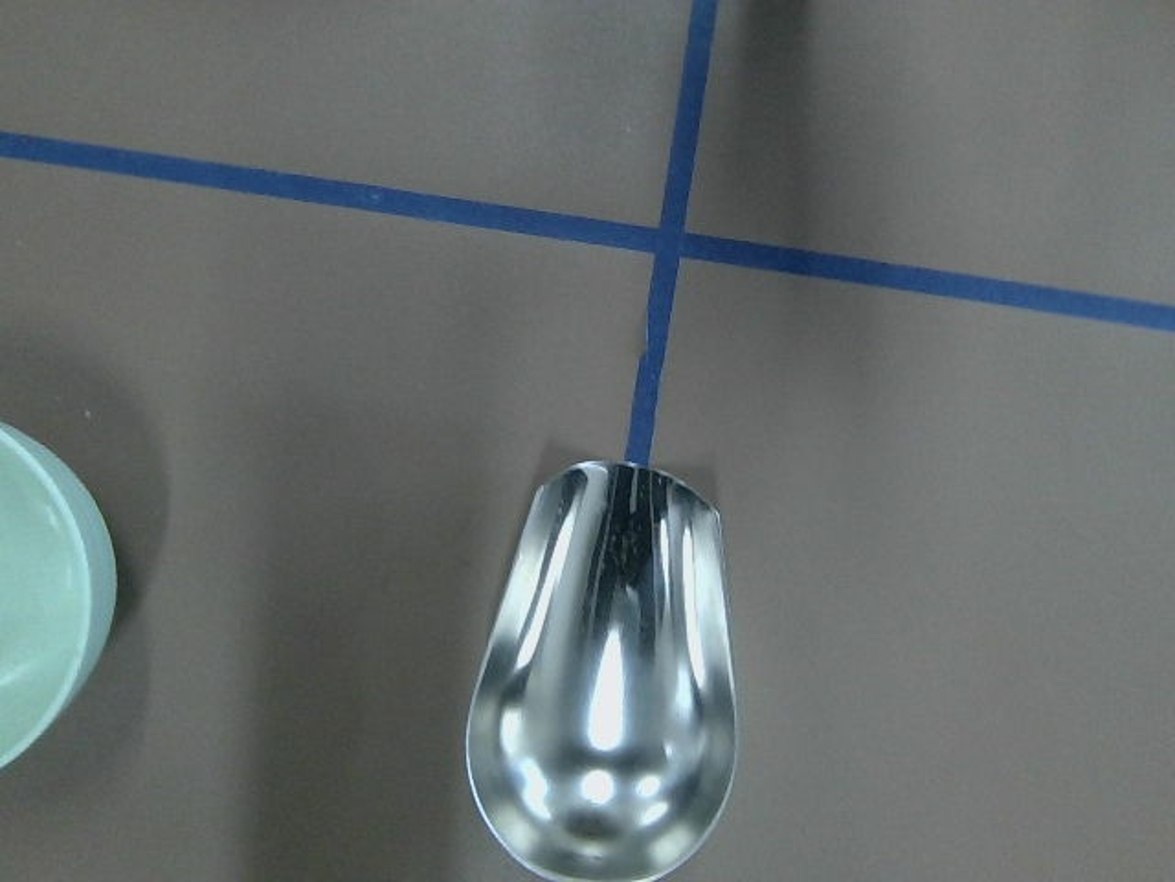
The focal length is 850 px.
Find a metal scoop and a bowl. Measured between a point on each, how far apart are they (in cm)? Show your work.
Metal scoop: pixel (601, 735), depth ≈ 31.2 cm
Bowl: pixel (55, 497), depth ≈ 30.3 cm
Gap in the image plane ≈ 21.4 cm
Depth gap = 31.2 − 30.3 = 0.9 cm
Distance = √(gap in the image plane² + depth gap²) = √(21.4² + 0.9²) = 21.4 cm
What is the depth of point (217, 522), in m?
0.339
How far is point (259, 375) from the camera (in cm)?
33.8
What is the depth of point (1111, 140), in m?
0.339
